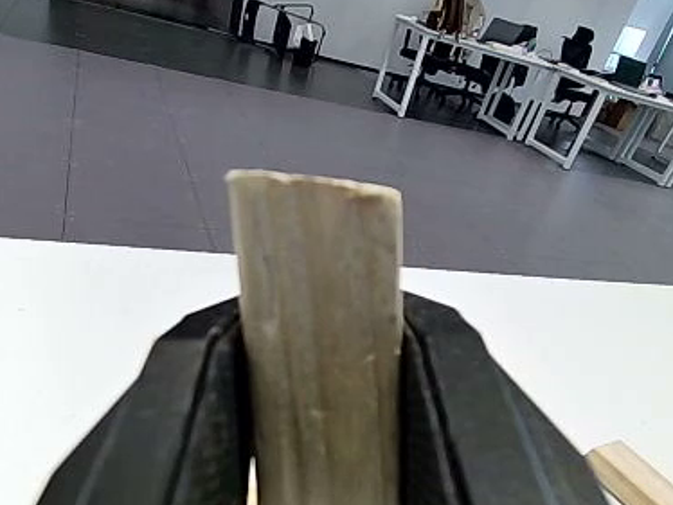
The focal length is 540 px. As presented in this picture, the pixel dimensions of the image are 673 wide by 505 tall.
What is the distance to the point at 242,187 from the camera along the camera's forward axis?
73 mm

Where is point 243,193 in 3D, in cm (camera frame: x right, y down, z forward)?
(-1.2, -0.8, 7.3)

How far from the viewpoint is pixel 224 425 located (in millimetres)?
70

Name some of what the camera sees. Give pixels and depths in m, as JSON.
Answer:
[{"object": "leg", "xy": [319, 381], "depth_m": 0.076}]

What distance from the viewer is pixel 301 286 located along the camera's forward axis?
0.243 ft

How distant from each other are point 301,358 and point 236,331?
10mm

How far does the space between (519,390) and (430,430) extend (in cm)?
1.3

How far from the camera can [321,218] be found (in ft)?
0.238

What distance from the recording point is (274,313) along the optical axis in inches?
2.95

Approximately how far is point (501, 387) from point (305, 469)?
32 mm

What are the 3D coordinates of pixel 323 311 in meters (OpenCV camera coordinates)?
(-0.002, 0.008, 0.074)

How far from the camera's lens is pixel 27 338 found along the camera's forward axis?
37.2 cm

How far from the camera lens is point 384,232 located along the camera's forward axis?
7.2 centimetres

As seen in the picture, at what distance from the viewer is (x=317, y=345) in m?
0.075

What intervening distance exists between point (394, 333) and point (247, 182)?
0.028m
